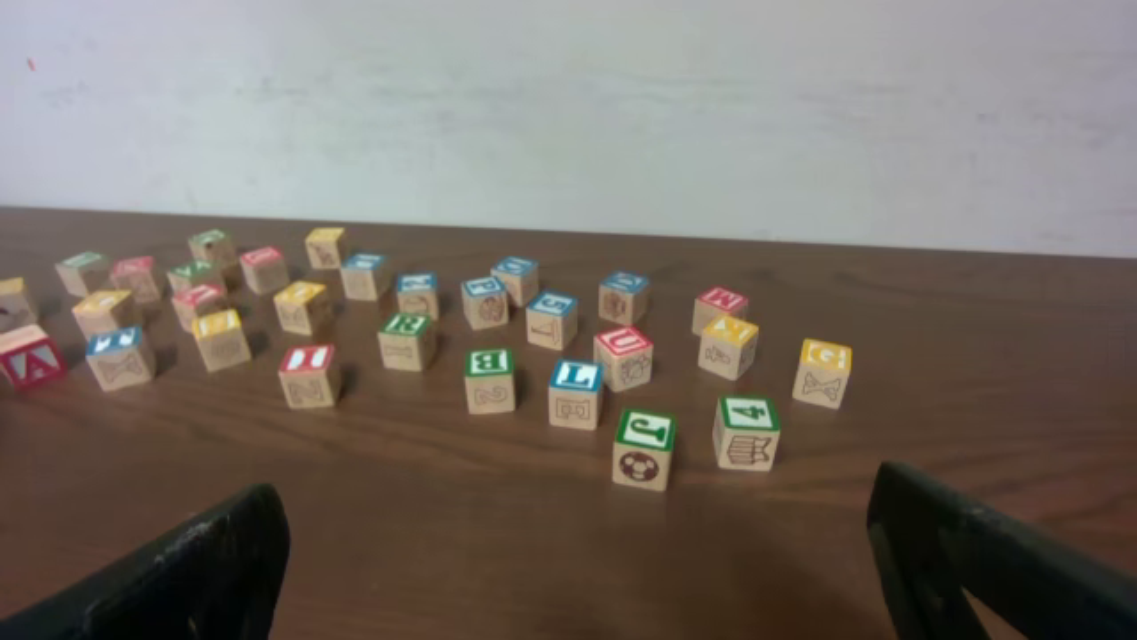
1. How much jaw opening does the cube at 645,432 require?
That'd be about 3.0 centimetres.
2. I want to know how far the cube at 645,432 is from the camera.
I'd say 31.2 centimetres.
